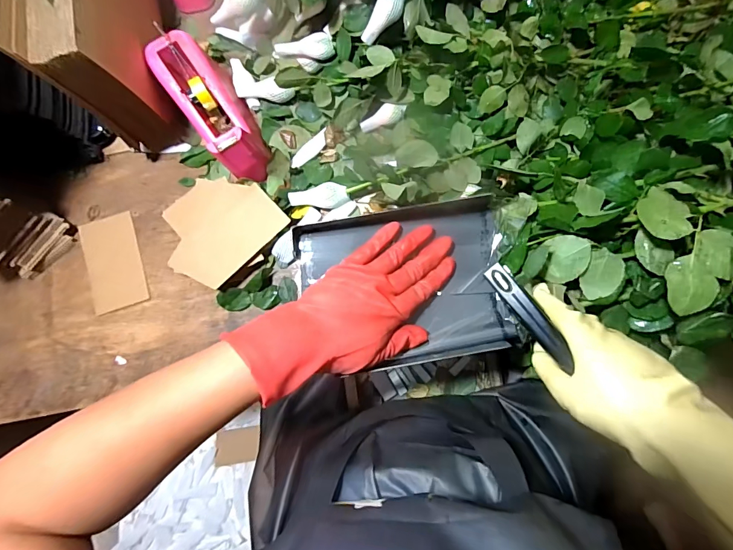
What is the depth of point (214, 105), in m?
0.478
